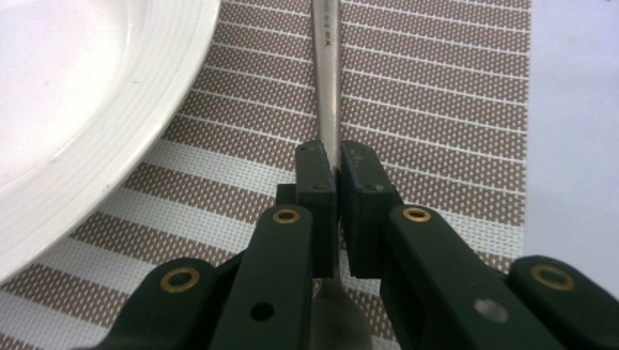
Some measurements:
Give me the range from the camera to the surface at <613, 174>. around 11 centimeters
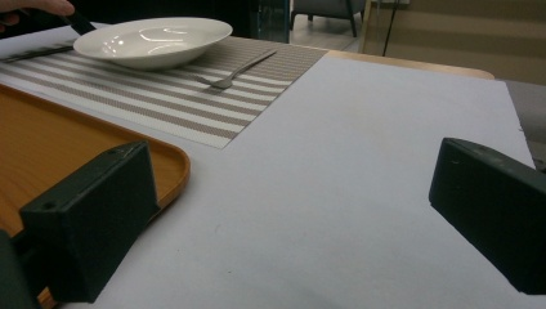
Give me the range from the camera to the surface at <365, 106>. around 29 centimeters
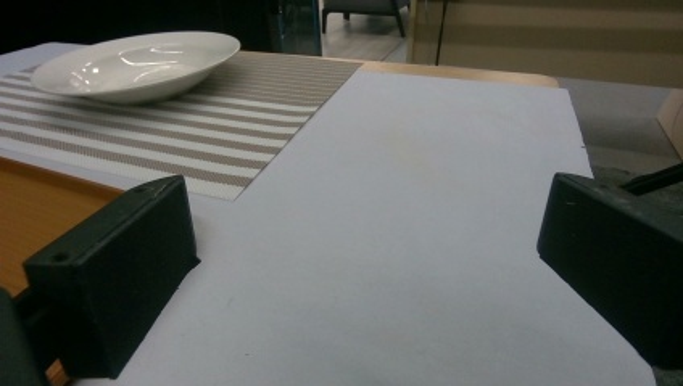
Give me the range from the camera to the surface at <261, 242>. around 20 centimeters
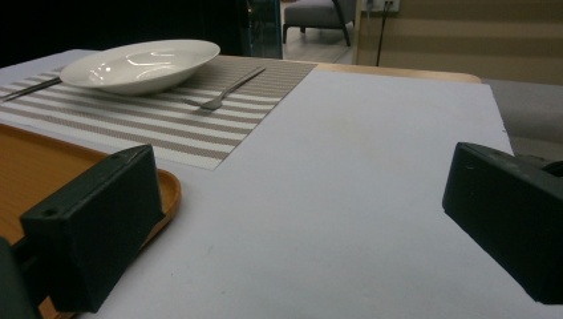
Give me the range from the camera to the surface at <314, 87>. around 38 centimeters
